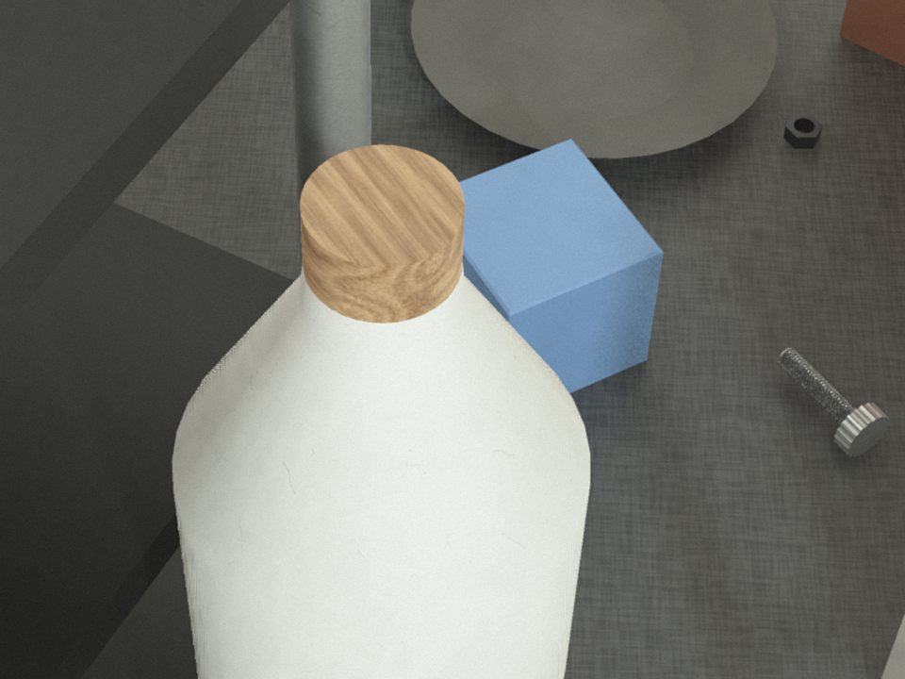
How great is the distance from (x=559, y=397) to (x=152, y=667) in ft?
0.864

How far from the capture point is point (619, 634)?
68.9 centimetres

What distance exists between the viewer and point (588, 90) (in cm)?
84.3

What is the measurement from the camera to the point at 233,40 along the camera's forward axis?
45.6cm

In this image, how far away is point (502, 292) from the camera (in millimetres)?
700

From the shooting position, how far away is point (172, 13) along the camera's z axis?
0.449 metres

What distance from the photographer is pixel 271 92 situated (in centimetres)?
84.3

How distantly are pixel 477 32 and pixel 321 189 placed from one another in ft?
1.585

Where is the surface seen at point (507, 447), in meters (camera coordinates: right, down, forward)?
(0.011, 0.021, 0.414)

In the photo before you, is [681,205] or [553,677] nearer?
[553,677]

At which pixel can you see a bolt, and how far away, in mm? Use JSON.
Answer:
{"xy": [851, 420], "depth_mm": 725}

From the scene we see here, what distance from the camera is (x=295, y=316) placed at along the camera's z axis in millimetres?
402

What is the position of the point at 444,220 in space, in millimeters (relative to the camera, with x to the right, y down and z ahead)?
(-1, -22, 382)

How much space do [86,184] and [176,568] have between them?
28.3 cm

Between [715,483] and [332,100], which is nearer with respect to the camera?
[332,100]

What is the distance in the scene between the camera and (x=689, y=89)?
841 mm

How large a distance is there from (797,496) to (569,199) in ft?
0.421

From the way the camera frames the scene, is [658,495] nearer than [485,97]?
Yes
